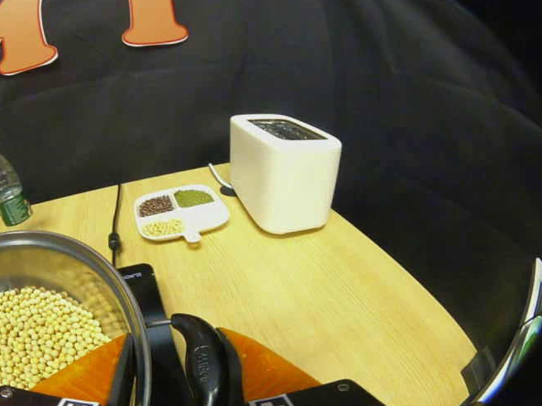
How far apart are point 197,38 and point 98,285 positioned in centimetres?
60.3

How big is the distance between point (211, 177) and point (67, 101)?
369 mm

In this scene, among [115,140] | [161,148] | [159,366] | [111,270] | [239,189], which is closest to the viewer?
[111,270]

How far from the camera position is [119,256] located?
319mm

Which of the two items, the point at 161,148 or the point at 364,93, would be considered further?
the point at 364,93

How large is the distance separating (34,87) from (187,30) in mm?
372

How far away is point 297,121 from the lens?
41.6 cm

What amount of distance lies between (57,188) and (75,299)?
1.561 ft

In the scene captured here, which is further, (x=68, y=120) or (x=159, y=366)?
(x=68, y=120)

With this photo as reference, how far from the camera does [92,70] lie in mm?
397

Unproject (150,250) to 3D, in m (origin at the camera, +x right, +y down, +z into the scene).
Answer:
(-0.165, 0.076, 0.336)

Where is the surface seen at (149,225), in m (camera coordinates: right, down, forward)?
(-0.183, 0.039, 0.369)

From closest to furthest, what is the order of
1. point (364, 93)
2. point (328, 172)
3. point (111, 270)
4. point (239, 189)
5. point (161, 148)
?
point (111, 270)
point (328, 172)
point (239, 189)
point (161, 148)
point (364, 93)

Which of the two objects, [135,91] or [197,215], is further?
[135,91]

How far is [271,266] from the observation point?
329mm

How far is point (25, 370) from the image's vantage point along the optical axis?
0.087m

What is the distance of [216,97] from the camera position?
579mm

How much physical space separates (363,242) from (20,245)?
1.386 feet

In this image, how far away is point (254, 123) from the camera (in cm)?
37.6

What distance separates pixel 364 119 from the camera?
765 mm

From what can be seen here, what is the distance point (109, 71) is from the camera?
42.0cm

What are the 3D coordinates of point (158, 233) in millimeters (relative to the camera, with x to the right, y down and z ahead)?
(-162, 50, 357)

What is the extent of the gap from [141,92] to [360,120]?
25.09 inches
